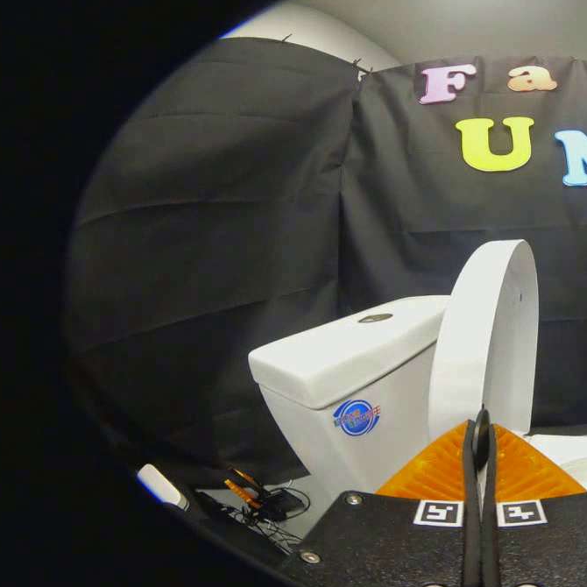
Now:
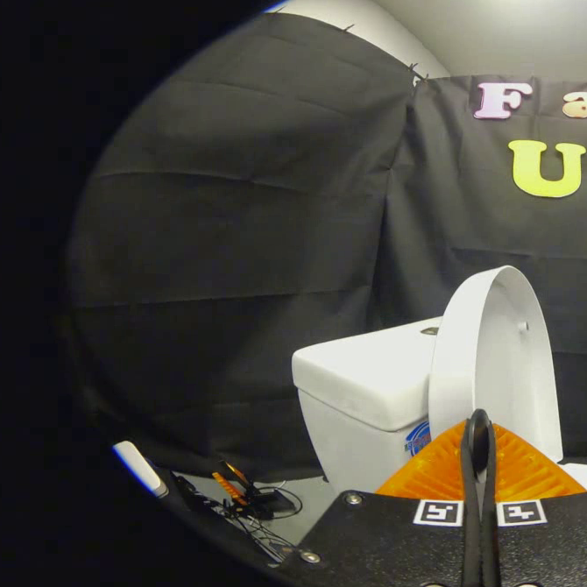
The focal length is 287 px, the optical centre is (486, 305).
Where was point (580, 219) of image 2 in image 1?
[533, 189]
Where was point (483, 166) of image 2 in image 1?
[432, 150]
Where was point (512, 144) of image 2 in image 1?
[459, 124]
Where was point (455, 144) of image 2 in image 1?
[402, 131]
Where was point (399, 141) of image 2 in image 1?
[348, 137]
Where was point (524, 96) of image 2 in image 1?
[468, 77]
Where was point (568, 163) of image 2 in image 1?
[516, 136]
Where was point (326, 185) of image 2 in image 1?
[281, 191]
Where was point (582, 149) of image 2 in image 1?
[530, 121]
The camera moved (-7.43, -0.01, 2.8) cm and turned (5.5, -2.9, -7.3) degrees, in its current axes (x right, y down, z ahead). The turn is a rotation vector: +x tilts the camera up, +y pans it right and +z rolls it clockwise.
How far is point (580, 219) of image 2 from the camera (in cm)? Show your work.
In image 1: (533, 189)
Lens distortion: too large to triangulate
Depth ≈ 106.5 cm
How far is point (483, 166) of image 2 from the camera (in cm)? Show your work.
In image 1: (432, 150)
Lens distortion: too large to triangulate
Depth ≈ 108.5 cm
